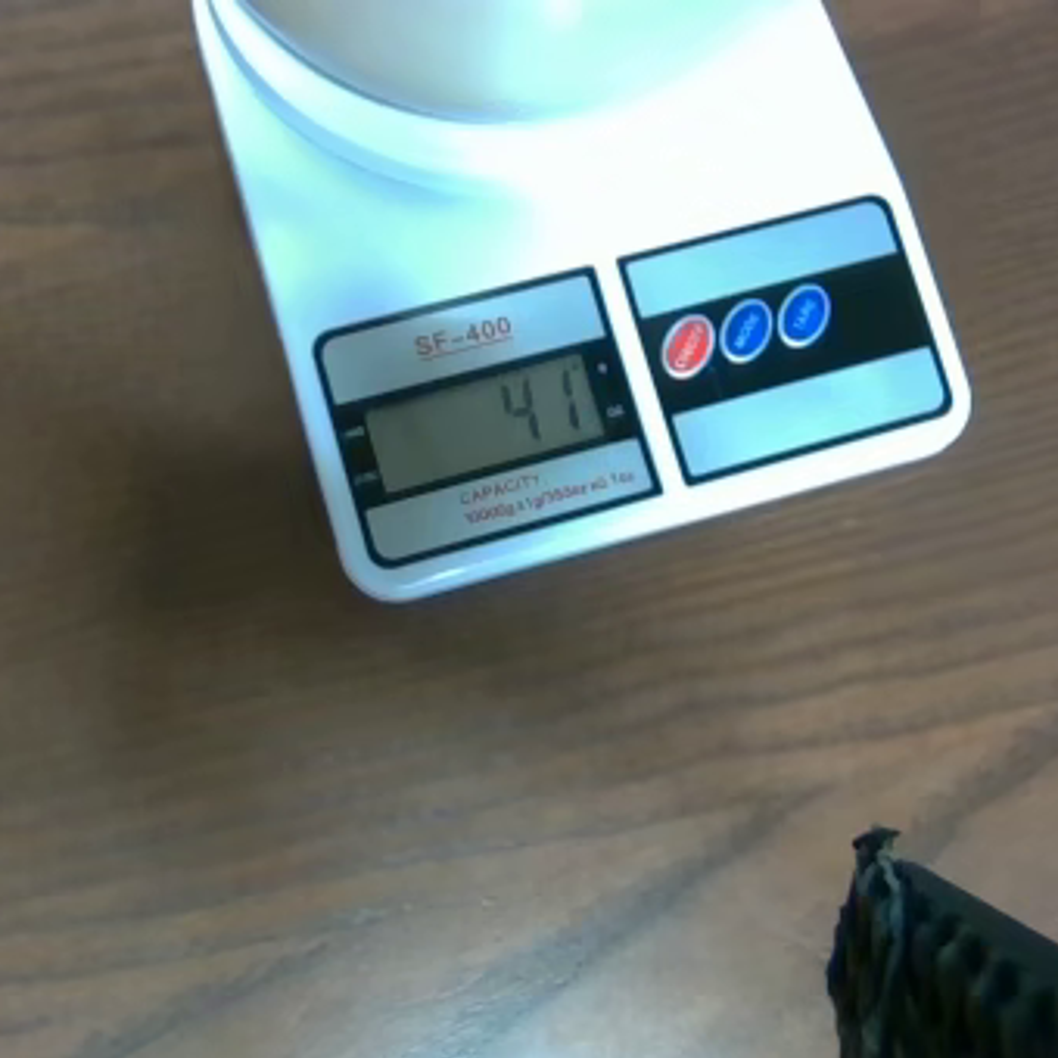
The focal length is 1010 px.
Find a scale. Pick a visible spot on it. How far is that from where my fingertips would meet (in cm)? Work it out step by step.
Where the fingertips would meet: pixel (380, 920), depth: about 9.5 cm
Scale: pixel (614, 325), depth: about 23.0 cm
Ahead = object depth - fingertip depth = 23.0 - 9.5 = 13.5 cm
Right of the fingertips: about 5.2 cm
Down from the fingertips: about -8.8 cm
Straight-line distance = sqrt(ahead^2 + right^2 + down^2) = sqrt(13.5^2 + 5.2^2 + (-8.8)^2) = 16.9 cm
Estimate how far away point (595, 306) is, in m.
0.23
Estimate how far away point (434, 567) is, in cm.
22.3
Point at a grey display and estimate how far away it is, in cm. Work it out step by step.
Position in the image: (518, 415)
Opposite edges: (374, 453), (594, 393)
Apparent size = sqrt((594 - 374)^2 + (453 - 393)^2) = 228 px
Actual size: about 5.1 cm
Distance = focal length * actual size / apparent size = 1010 * 5.1 / 228 = 22.6 cm
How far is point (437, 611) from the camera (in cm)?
23.4
